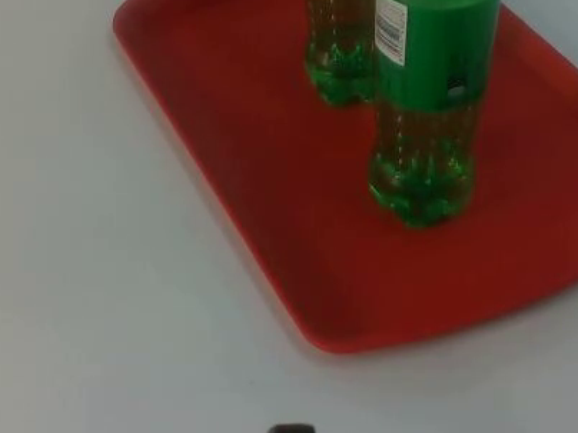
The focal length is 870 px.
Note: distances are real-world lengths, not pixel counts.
From the point at [46, 223] to the point at [421, 157] it is 227 millimetres.
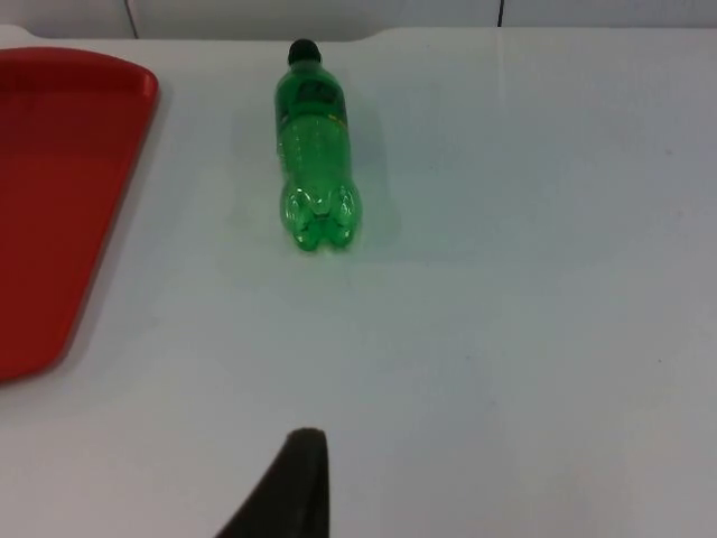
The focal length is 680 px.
From the point at [578, 448] to the point at [446, 136] it is 309 millimetres.
